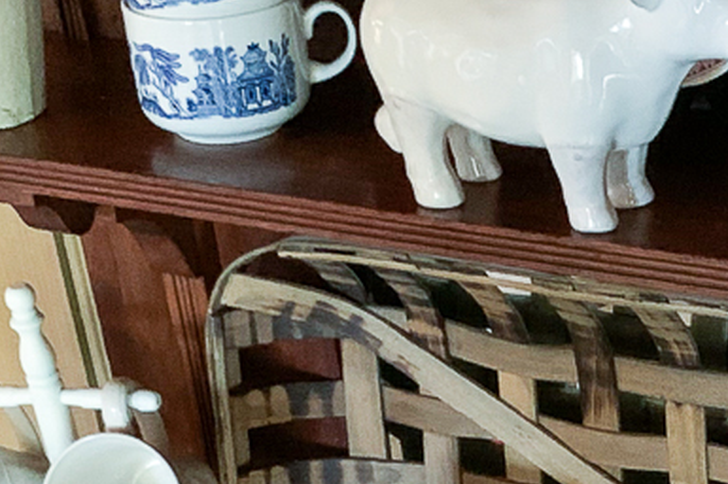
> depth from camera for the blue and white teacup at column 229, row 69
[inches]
I'd estimate 52.4 inches.
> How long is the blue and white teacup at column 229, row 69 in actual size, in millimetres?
It comes to about 110 millimetres.
